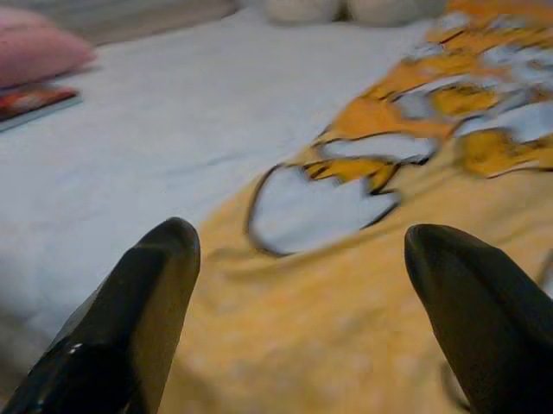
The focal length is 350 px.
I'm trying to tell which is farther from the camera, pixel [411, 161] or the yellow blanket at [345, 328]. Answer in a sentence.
My answer is pixel [411, 161].
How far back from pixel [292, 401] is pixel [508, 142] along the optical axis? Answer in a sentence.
That's about 6.7 inches.
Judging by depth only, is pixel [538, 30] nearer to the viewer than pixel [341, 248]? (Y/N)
N
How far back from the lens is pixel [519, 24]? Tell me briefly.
32.1 inches.
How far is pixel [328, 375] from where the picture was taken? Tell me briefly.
Roughly 8.9 inches.
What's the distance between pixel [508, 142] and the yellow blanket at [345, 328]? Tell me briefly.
About 11.7 inches.
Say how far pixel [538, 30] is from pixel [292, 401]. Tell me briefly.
Approximately 37.2 inches.
